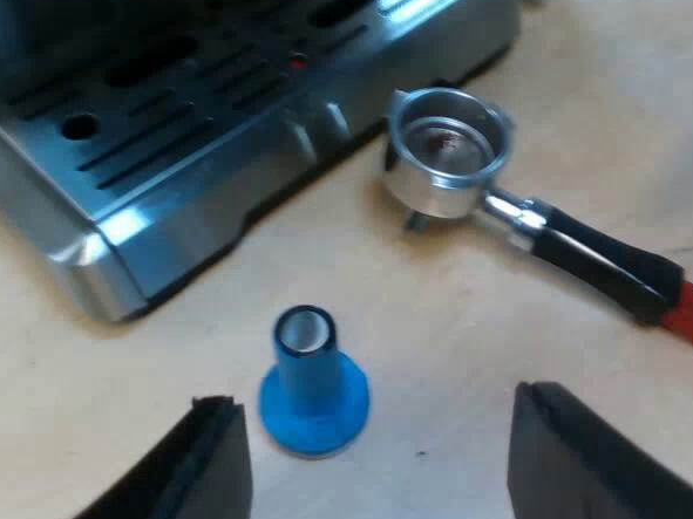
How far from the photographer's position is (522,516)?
4.50 inches

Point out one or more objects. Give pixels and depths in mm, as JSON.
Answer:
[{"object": "blue tamper", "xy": [314, 388], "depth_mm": 282}, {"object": "table", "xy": [473, 359], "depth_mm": 342}, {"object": "metal holder", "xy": [448, 149], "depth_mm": 363}, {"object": "espresso machine", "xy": [190, 135], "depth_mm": 352}]

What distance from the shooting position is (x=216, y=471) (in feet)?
0.305

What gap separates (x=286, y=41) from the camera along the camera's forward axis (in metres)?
0.394

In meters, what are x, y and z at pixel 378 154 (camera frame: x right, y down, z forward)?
(0.019, -0.063, 0.424)

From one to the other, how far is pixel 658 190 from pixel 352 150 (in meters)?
0.178

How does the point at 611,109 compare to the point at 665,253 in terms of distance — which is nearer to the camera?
the point at 665,253

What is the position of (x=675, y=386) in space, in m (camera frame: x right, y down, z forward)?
(0.156, 0.060, 0.333)

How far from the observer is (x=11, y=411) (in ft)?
1.074

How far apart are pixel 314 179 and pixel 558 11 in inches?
9.13

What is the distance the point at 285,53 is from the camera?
0.389 metres

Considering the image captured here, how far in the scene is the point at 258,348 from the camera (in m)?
0.346

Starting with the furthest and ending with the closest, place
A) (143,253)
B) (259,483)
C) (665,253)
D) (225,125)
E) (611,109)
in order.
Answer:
(611,109) → (665,253) → (225,125) → (143,253) → (259,483)

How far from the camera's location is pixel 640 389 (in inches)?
13.08

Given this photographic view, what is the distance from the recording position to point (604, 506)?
0.267 feet

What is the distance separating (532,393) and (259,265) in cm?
27.8

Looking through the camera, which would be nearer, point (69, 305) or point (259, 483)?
point (259, 483)

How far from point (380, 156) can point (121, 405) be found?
0.201 meters
